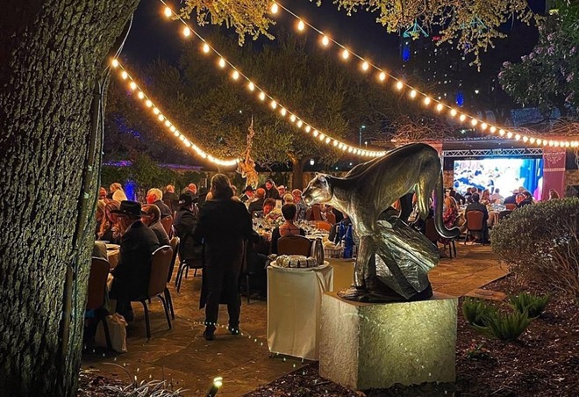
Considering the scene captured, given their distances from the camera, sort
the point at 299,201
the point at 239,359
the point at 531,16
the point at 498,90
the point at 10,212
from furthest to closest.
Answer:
the point at 498,90 > the point at 299,201 > the point at 531,16 > the point at 239,359 > the point at 10,212

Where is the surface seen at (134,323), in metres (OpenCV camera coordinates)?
(-1.57, 1.27, 5.51)

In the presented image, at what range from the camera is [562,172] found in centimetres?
1562

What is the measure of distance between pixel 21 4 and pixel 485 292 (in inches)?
241

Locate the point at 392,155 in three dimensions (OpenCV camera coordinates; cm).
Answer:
(71, -30, 377)

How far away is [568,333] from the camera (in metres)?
4.93

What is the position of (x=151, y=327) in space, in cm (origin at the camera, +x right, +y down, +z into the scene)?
(-136, 127, 536)

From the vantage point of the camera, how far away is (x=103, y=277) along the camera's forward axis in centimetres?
444

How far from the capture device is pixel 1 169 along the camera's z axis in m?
1.88

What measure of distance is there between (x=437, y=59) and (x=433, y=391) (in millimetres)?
20736

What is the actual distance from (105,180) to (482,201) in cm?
1136

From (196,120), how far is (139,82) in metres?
2.56

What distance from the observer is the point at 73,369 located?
2230mm

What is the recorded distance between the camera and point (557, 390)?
144 inches

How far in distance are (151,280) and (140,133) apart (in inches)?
661

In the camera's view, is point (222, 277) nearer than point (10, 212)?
No

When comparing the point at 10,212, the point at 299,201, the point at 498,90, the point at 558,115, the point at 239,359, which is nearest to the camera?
the point at 10,212

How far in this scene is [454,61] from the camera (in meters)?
22.6

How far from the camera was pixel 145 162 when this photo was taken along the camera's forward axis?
18.4 meters

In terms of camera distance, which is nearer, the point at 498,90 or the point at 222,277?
the point at 222,277

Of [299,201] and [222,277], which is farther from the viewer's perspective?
[299,201]

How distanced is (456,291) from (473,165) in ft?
40.5

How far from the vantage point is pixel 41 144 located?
6.40 ft
